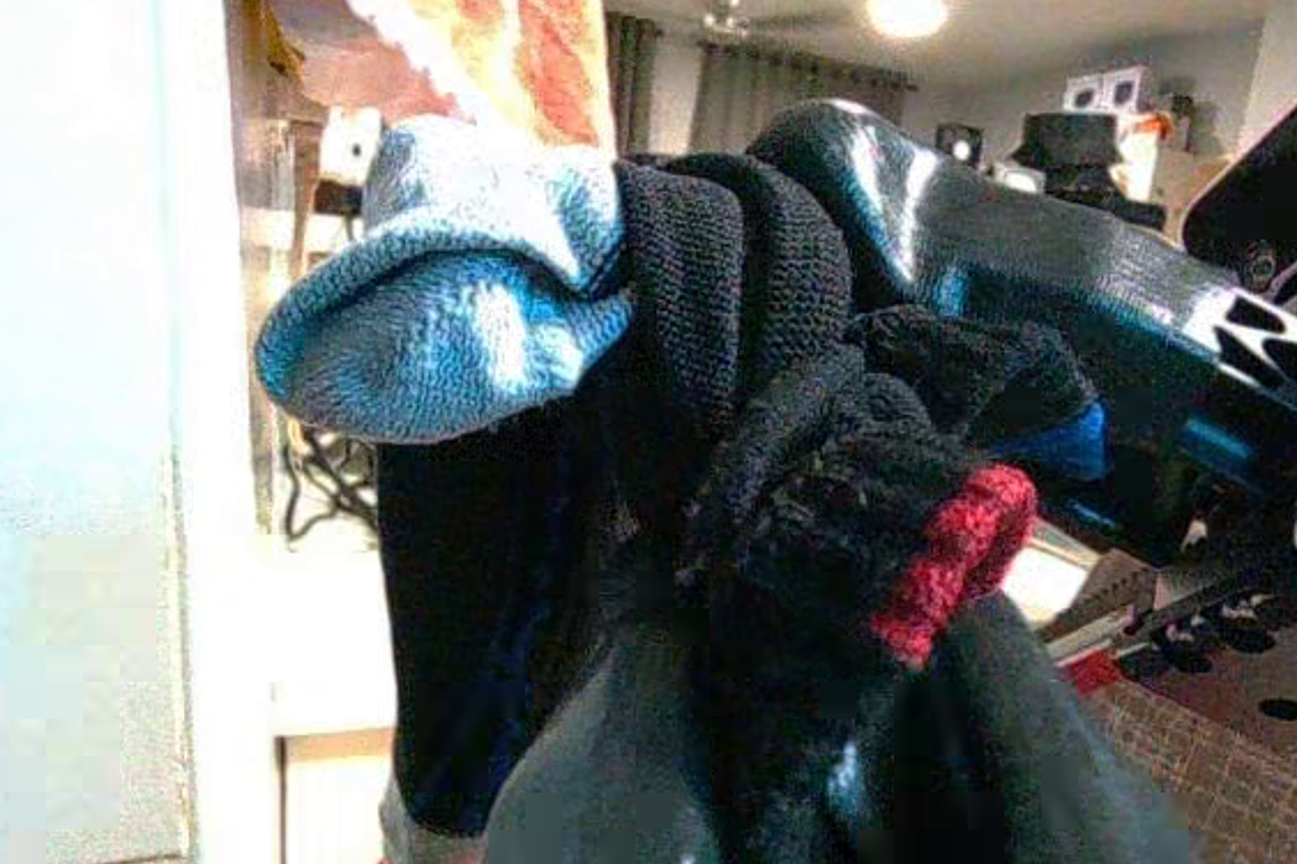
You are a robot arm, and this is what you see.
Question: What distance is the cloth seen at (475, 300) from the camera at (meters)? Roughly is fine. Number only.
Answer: 0.08

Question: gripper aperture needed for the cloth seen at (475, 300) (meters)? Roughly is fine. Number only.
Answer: 0.02

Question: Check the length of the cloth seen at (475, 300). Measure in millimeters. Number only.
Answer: 31

